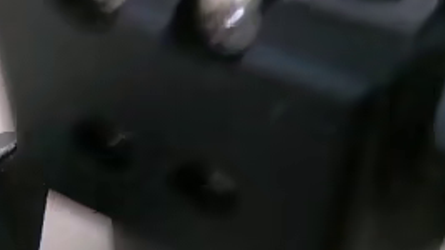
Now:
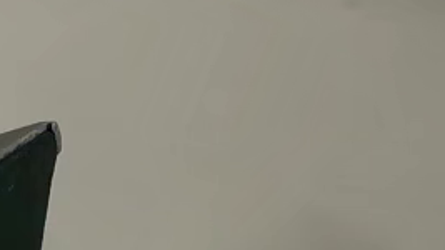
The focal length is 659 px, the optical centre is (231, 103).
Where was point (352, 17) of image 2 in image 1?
out of view
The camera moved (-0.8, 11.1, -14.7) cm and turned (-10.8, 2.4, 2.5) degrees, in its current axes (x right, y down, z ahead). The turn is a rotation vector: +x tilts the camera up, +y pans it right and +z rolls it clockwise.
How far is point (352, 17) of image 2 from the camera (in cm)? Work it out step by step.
Same point in image 1: out of view, so can't triangulate
Depth by eye ≈ 19.1 cm
